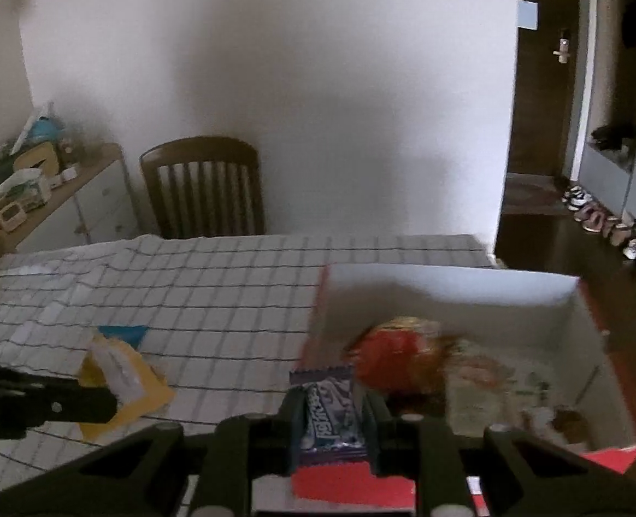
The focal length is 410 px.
In this picture, how far from the camera is the red box located at (452, 282), in centimetres? Number only.
40.1
Give the pixel coordinates of a wooden chair.
(204, 186)
6.1 centimetres: is the purple wrapped candy bar farther than that from the camera? Reply YES or NO.
YES
Do you think the surface at (186, 62) or the surface at (25, 452) is closer to the camera?
surface at (25, 452)
Find the distance between the surface at (306, 76) and the camera. [centimetres] Number only.
111.2
